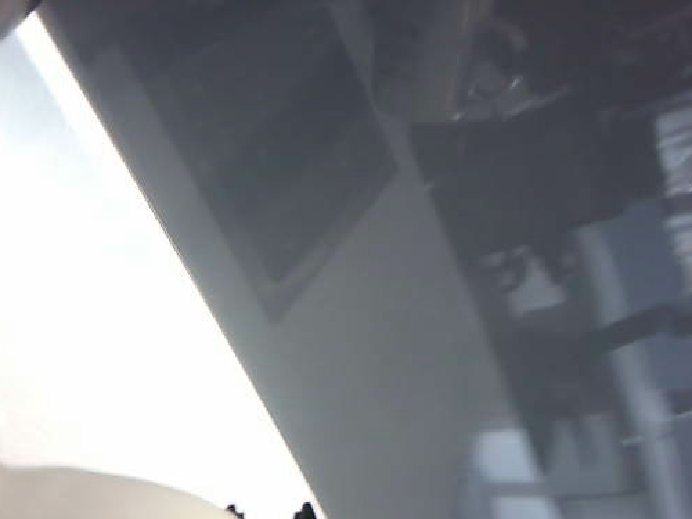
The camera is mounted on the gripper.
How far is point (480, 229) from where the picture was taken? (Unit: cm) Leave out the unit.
29.2
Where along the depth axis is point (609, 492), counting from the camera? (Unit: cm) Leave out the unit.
33.7
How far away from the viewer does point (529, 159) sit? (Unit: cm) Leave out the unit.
27.2
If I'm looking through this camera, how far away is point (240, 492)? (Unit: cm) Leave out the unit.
39.5
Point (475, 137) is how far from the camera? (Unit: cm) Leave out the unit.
27.4
